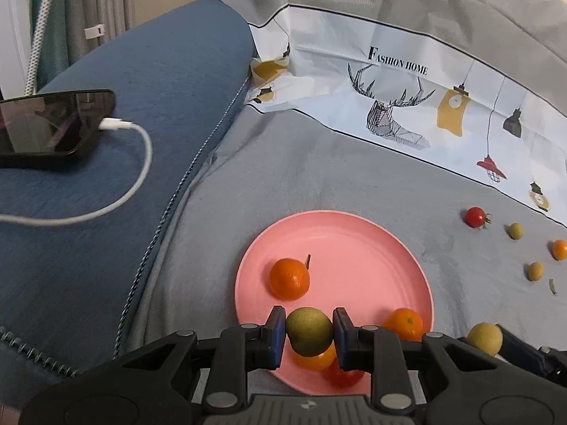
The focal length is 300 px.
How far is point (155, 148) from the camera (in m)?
0.224
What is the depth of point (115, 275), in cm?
19.0
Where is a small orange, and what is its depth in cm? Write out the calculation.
Pixel: (288, 280)
Edge pixels: (289, 258), (289, 300)
Size in pixels = 300 - 258 = 42 px
Actual size ~ 4.0 cm
Distance from the camera = focal length * actual size / size in pixels = 300 * 4.0 / 42 = 28.6 cm
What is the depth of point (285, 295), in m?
0.272
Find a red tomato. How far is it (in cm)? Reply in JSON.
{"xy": [339, 379], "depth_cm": 23.7}
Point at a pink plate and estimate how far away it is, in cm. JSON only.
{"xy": [361, 270], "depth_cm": 31.8}
